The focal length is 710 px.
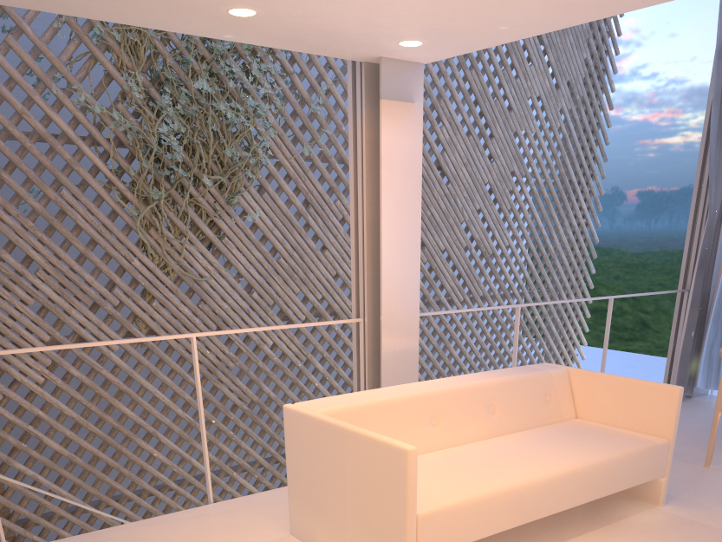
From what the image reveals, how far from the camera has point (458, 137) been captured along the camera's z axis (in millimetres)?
4832

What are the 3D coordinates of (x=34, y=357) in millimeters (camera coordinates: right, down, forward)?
(-1391, 360, 3162)

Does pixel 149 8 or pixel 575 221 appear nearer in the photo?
pixel 149 8

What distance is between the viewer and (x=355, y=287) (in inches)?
93.7

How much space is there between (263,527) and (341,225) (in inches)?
103

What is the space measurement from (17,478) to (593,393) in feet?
8.03

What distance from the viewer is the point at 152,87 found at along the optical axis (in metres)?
3.51

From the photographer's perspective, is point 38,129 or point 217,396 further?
point 217,396

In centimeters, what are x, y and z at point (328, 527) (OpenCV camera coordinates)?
(-8, 59, 164)

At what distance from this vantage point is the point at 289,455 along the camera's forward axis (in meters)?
1.77

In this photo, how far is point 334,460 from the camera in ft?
5.25

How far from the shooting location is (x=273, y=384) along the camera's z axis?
18.0 feet

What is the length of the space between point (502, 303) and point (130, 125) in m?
2.81

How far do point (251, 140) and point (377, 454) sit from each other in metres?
2.59

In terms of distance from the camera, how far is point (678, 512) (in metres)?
1.92

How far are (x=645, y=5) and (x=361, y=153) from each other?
845mm

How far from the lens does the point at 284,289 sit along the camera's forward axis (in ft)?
13.0

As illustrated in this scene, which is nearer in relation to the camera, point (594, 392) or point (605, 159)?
point (594, 392)

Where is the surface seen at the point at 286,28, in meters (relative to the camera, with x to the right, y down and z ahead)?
(-0.17, -0.51, 1.95)

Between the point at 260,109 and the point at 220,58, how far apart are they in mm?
348

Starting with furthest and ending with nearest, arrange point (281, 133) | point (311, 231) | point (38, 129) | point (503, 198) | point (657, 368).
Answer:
point (657, 368), point (311, 231), point (503, 198), point (281, 133), point (38, 129)

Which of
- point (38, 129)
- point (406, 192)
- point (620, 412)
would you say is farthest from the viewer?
point (38, 129)

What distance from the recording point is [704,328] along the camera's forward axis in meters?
3.33
